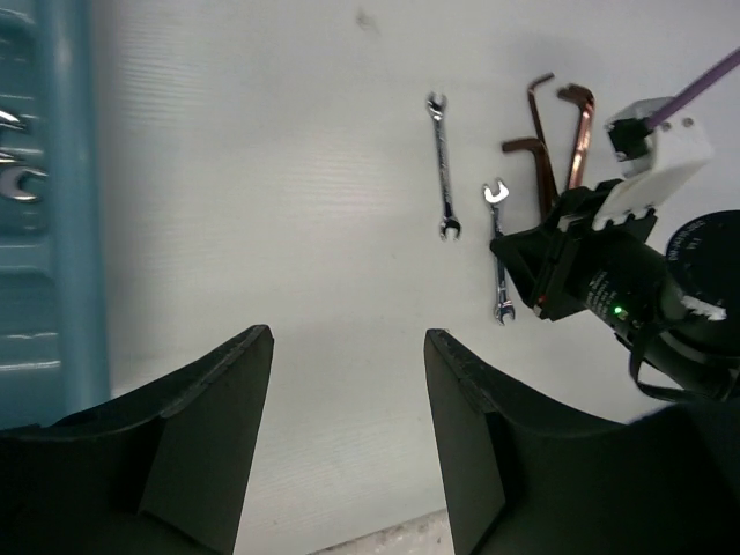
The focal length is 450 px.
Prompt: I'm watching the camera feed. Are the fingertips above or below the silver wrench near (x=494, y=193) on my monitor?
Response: below

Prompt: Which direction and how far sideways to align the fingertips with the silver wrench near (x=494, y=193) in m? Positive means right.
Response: 0.119

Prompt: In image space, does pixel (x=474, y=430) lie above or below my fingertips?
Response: below

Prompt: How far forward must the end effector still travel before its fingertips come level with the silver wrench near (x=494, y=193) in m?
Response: 0.237

